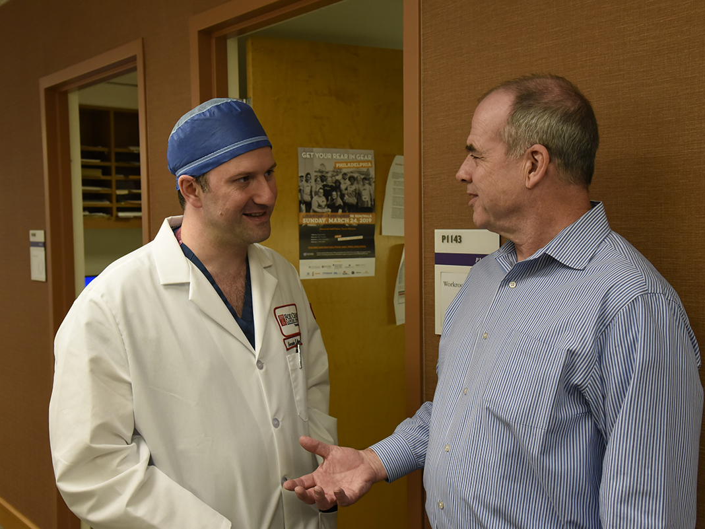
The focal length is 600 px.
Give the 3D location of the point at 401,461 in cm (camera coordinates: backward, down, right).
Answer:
(-147, 48, 12)

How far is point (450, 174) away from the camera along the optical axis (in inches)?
64.8

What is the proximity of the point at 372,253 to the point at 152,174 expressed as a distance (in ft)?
3.59

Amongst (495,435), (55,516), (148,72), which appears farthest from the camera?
(55,516)

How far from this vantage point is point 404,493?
3.09 metres

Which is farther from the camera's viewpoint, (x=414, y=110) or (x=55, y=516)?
(x=55, y=516)

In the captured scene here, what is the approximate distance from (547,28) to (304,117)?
4.83 ft

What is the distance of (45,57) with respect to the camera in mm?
3215

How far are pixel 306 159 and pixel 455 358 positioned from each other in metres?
1.62

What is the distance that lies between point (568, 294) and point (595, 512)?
1.25ft

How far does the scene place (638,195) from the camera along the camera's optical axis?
4.17ft

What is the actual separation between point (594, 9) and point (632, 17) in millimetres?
92

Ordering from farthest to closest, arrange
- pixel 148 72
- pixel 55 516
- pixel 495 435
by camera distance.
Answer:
pixel 55 516 > pixel 148 72 > pixel 495 435

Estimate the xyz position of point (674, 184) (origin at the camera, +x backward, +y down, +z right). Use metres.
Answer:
(-1.21, -0.16, 0.65)

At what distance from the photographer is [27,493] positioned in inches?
136

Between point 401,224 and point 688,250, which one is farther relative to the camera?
point 401,224

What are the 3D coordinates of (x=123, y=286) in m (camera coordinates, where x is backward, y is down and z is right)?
(-1.46, 0.05, -0.56)

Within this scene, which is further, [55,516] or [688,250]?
[55,516]

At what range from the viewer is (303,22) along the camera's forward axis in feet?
8.67

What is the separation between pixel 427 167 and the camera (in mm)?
1700

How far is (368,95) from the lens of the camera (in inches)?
114

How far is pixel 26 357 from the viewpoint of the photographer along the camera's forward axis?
11.3ft

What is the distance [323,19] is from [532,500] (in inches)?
88.0
